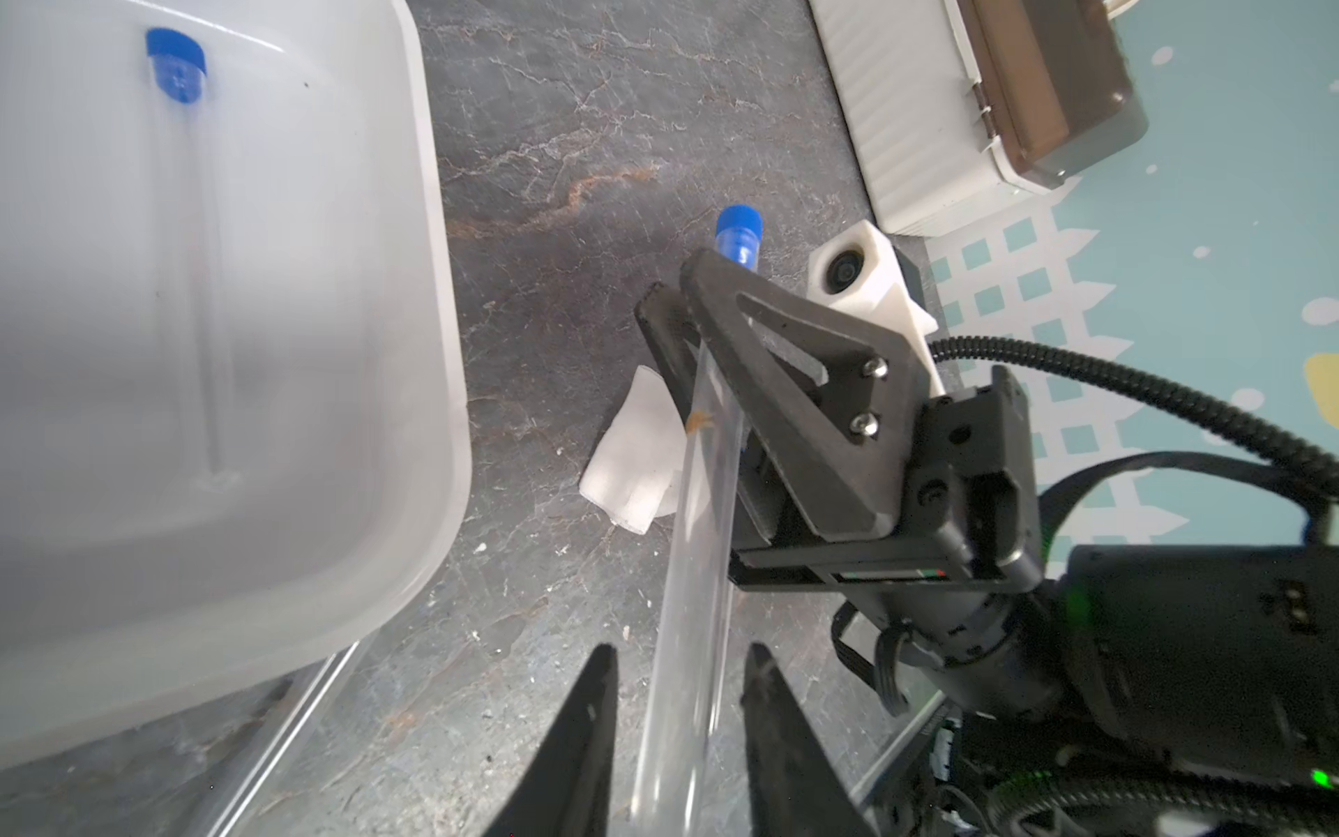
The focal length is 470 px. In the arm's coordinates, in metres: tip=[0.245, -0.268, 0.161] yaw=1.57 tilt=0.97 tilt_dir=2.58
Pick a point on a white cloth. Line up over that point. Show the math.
White cloth: pixel (630, 480)
Where the gripper would land: (468, 613)
Gap right in the picture ≈ 0.076 m
Gap up in the picture ≈ 0.061 m
Picture right, in the arm's axes = (cos(yaw), sin(yaw)) = (cos(1.57), sin(1.57)) = (0.001, 1.000)
Picture up, in the arm's axes = (-sin(yaw), cos(yaw)) = (-1.000, 0.001)
Move = gap right × picture right + gap up × picture up = 0.076 × (0.001, 1.000) + 0.061 × (-1.000, 0.001) = (-0.061, 0.076) m
Goal = tip + move = (0.245, -0.268) + (-0.061, 0.076) = (0.184, -0.192) m
Length of the move = √((-0.061)² + 0.076²) = 0.097 m
Already lined up (within 0.02 m)? 0.097 ≥ 0.02, so no
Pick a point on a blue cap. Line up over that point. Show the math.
Blue cap: pixel (174, 50)
Where the gripper would land: (468, 613)
Gap right in the picture ≈ -0.132 m
Gap up in the picture ≈ 0.189 m
Picture right, in the arm's axes = (cos(yaw), sin(yaw)) = (cos(1.57), sin(1.57)) = (0.001, 1.000)
Picture up, in the arm's axes = (-sin(yaw), cos(yaw)) = (-1.000, 0.001)
Move = gap right × picture right + gap up × picture up = -0.132 × (0.001, 1.000) + 0.189 × (-1.000, 0.001) = (-0.189, -0.132) m
Goal = tip + move = (0.245, -0.268) + (-0.189, -0.132) = (0.056, -0.400) m
Length of the move = √((-0.189)² + (-0.132)²) = 0.231 m
Already lined up (within 0.02 m)? 0.231 ≥ 0.02, so no
